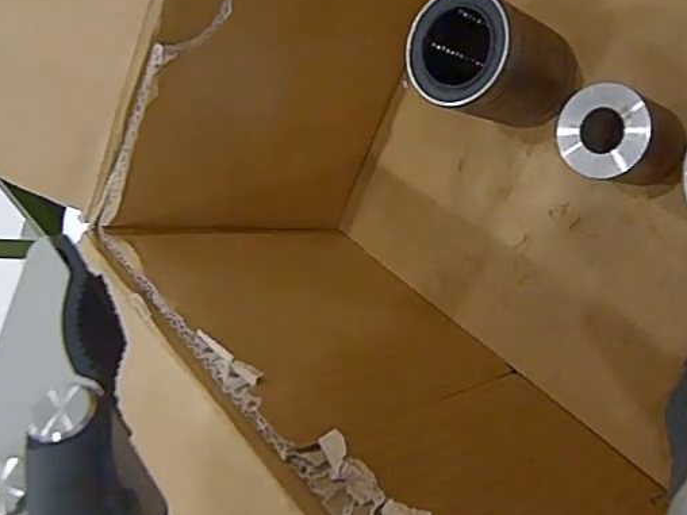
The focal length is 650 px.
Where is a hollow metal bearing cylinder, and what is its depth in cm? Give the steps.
Position in the image: (513, 52)
Edge pixels: (461, 110), (520, 11)
Size in pixels = sqrt((520 - 461)^2 + (110 - 11)^2) = 115 px
Real size ≈ 4.6 cm
Depth = focal length * real size / size in pixels = 650 * 4.6 / 115 = 26.0 cm
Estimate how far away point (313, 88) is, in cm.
32.9
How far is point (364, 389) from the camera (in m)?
0.252
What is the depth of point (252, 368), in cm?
23.2
